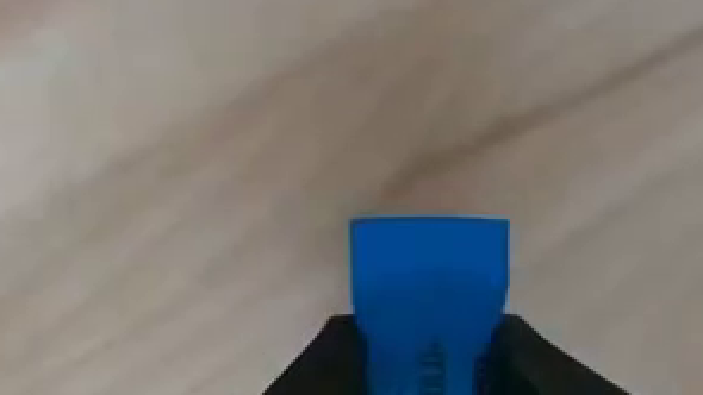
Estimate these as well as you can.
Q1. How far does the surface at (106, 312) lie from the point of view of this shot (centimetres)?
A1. 12.4 centimetres

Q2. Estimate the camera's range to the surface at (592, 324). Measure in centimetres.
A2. 12.8 centimetres

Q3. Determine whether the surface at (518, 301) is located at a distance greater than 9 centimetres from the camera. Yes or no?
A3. yes

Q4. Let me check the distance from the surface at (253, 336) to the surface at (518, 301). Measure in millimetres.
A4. 44 millimetres

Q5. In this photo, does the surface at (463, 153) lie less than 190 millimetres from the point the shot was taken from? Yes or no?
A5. yes

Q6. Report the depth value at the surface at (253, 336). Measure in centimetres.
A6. 12.7 centimetres

